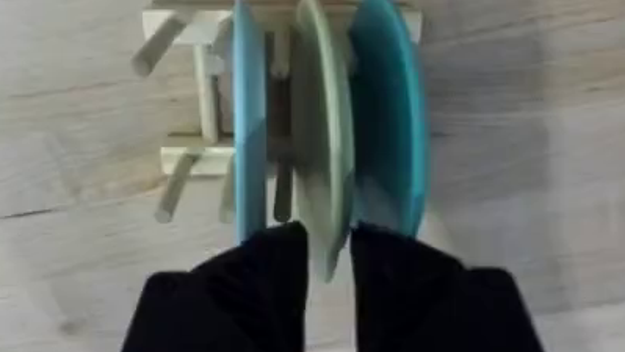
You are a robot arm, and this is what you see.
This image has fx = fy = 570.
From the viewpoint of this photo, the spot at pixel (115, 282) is 35 centimetres away.
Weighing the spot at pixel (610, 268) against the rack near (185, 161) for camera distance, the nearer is the rack near (185, 161).
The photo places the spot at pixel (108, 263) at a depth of 34 centimetres.
